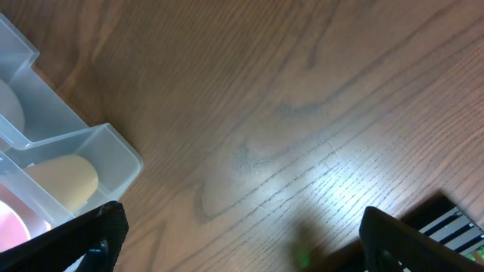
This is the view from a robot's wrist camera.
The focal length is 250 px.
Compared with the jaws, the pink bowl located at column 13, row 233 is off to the left.
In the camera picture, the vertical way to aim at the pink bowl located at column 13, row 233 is down.
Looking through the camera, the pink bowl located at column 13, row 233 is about 20.4cm away.
